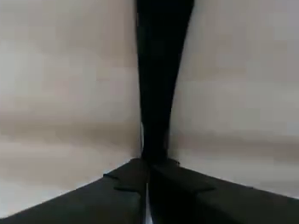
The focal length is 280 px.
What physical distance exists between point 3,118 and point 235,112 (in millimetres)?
92

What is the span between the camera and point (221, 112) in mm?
108

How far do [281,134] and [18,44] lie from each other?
0.345ft

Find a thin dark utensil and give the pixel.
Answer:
[162,57]

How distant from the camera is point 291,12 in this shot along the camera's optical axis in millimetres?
95

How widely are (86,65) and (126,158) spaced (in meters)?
0.042

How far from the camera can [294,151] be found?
115 millimetres

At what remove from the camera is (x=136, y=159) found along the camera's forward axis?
108 millimetres

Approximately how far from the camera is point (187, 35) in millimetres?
97

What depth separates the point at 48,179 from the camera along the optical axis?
120 mm

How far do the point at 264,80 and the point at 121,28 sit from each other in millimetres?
54

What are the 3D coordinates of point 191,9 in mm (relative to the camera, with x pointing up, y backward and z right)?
(34, -94, 13)

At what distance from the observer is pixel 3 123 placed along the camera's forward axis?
4.29 inches

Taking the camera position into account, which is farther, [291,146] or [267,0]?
[291,146]

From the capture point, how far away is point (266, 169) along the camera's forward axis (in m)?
0.118

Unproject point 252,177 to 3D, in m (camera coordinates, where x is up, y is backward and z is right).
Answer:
(-0.028, -0.120, 0.043)

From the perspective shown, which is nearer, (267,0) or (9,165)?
(267,0)
